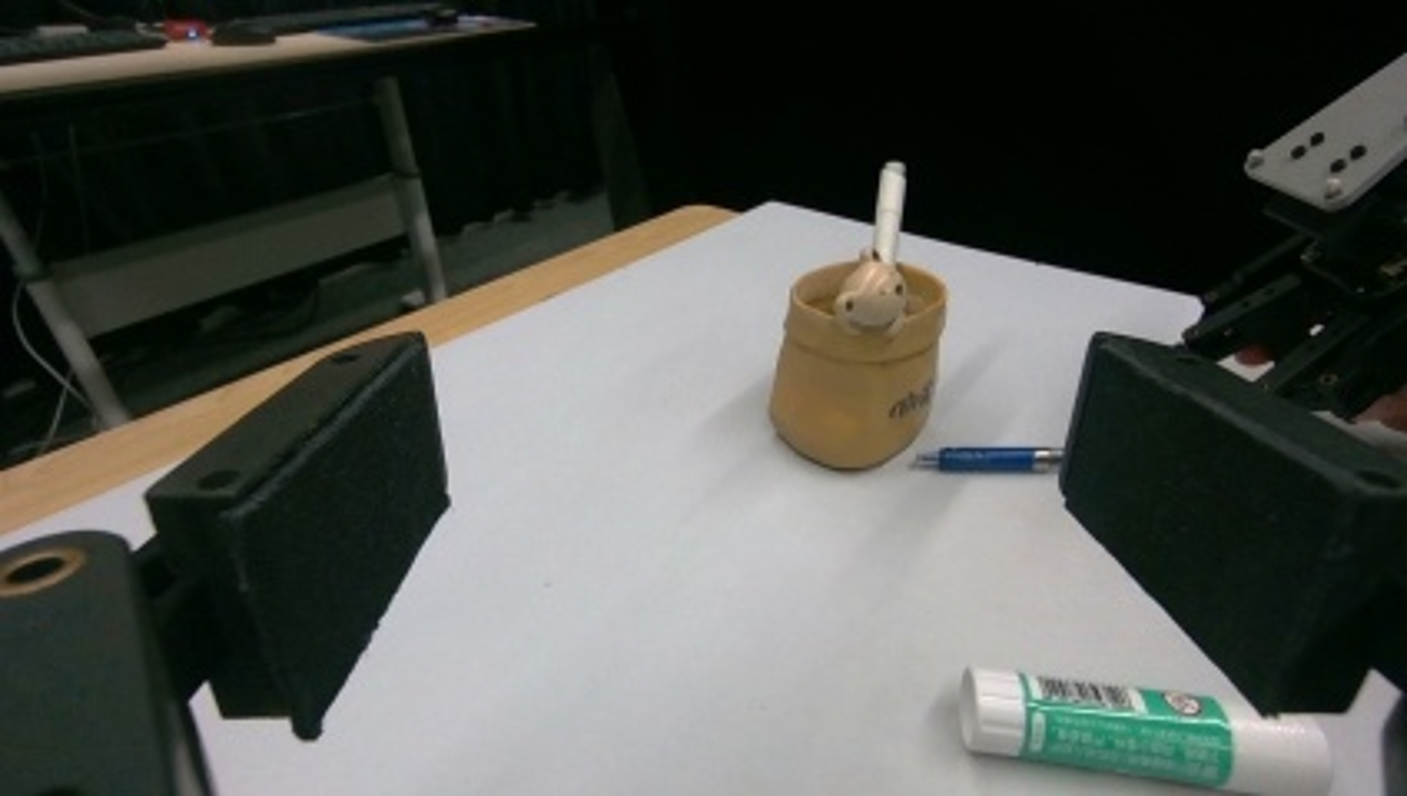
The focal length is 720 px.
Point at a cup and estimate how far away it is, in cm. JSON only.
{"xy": [854, 379], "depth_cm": 32.2}
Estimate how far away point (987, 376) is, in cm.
42.1
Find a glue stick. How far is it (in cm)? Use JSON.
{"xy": [1143, 734], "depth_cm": 20.7}
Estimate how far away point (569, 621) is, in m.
0.28
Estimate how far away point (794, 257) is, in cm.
58.2
